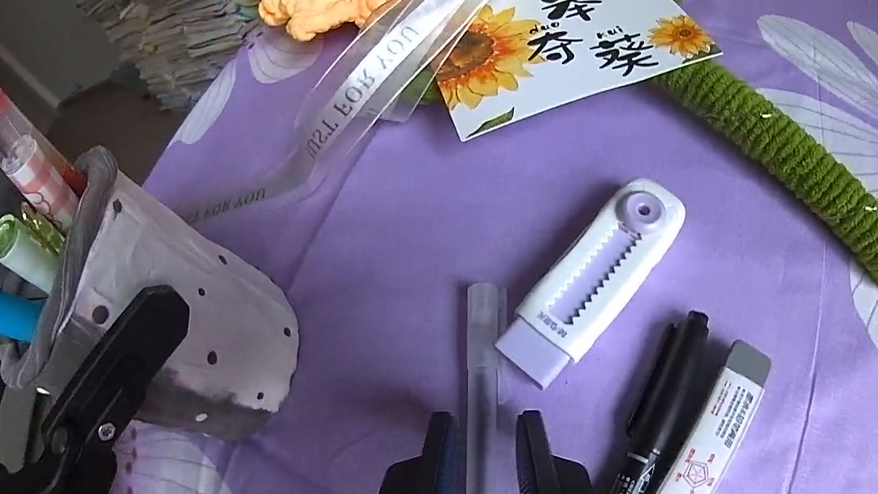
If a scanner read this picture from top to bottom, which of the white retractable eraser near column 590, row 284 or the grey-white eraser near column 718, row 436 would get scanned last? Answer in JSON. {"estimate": "the grey-white eraser"}
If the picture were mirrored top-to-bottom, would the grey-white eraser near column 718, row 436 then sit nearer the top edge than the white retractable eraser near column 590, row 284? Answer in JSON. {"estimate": "yes"}
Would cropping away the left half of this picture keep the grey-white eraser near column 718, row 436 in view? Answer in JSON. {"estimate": "yes"}
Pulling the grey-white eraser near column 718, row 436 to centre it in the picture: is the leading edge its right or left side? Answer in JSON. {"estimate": "left"}
